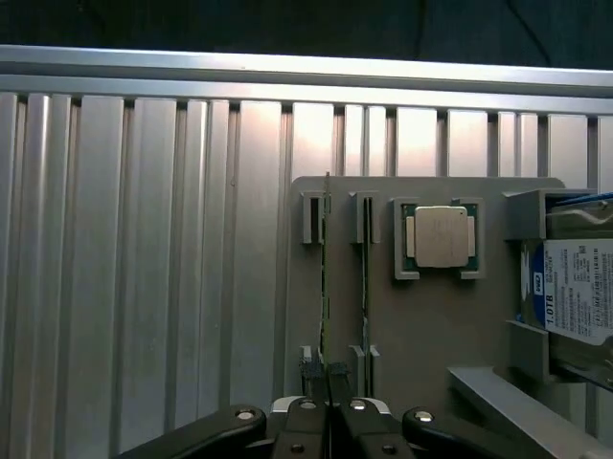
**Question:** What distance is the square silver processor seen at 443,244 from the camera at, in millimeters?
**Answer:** 265mm

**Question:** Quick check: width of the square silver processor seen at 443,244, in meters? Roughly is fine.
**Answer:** 0.04m

